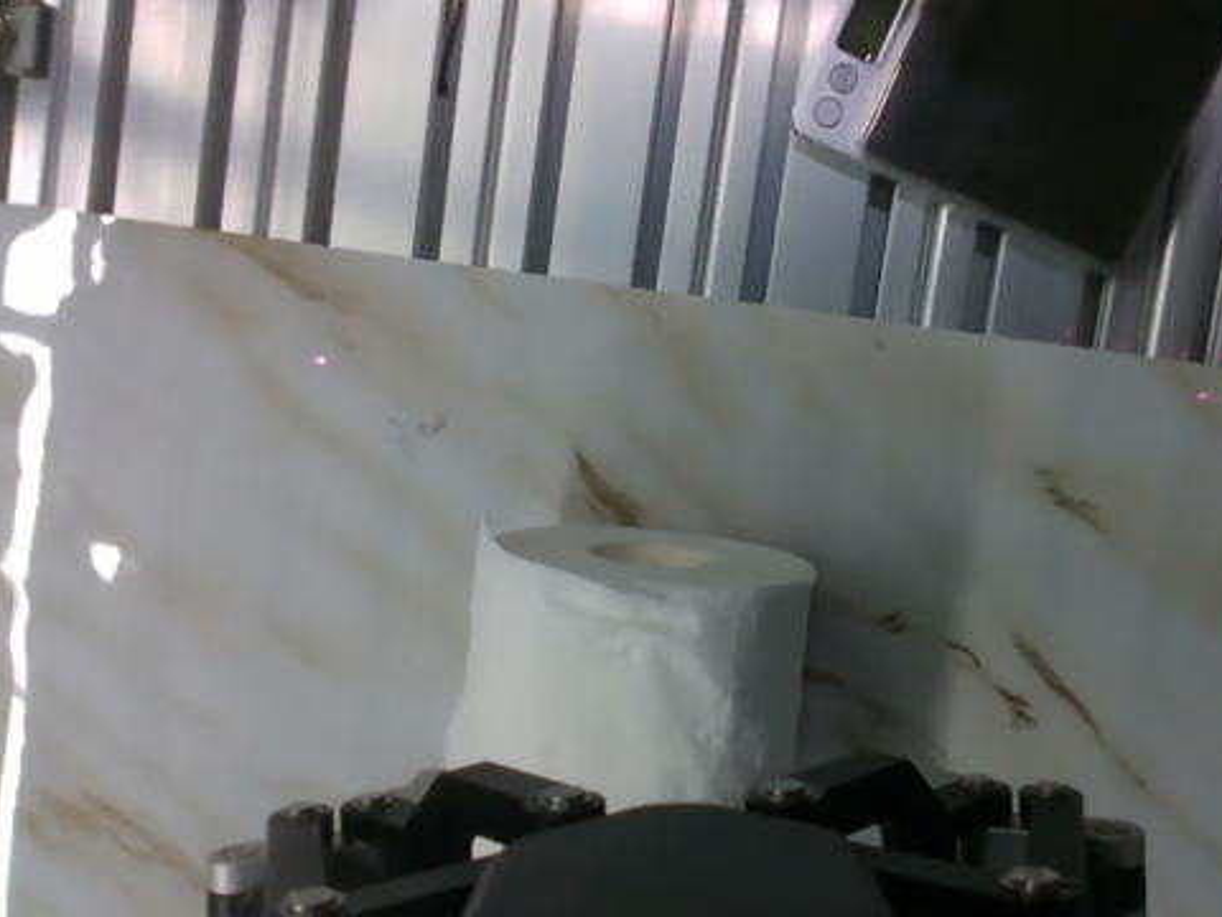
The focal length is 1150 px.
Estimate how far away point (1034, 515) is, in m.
0.414
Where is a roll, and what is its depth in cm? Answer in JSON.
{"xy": [640, 625], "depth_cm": 32.2}
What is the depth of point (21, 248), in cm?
42.0
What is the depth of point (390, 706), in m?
0.427
